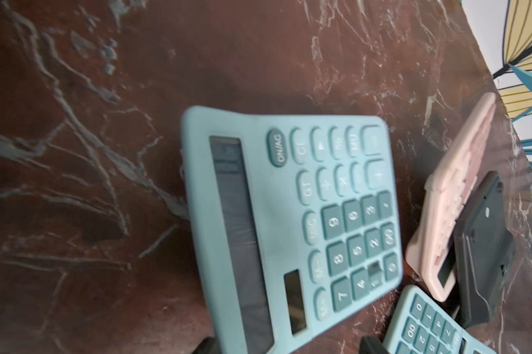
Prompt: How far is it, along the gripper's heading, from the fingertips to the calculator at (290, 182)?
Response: 4.8 cm

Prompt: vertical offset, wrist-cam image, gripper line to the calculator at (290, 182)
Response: Up by 4.7 cm

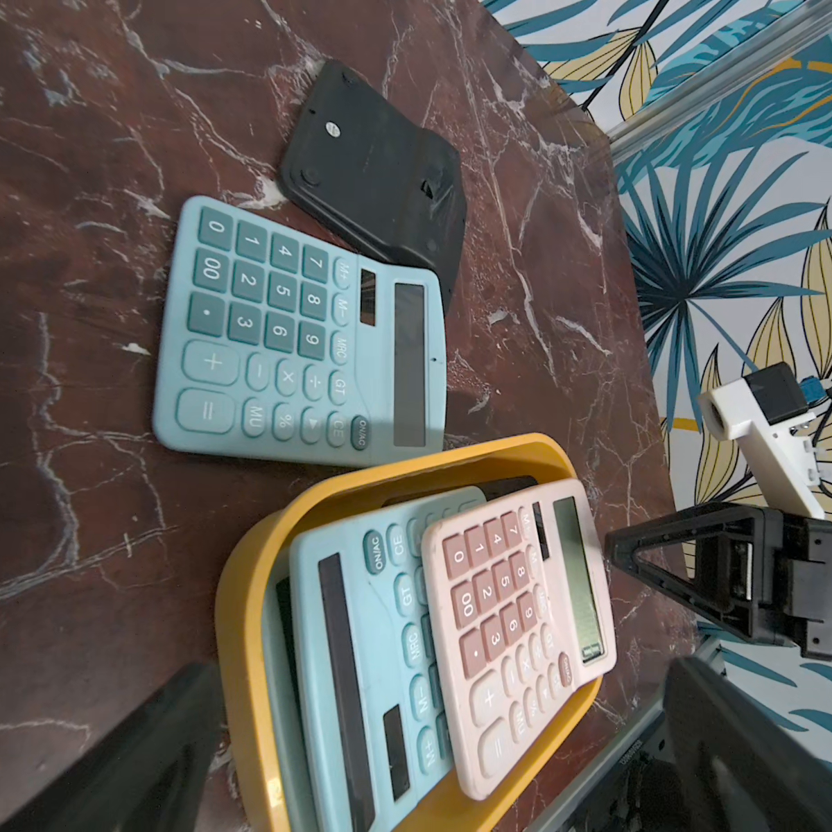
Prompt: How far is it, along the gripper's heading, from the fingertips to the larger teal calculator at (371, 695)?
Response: 6.1 cm

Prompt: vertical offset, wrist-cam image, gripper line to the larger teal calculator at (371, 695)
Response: Down by 9.6 cm

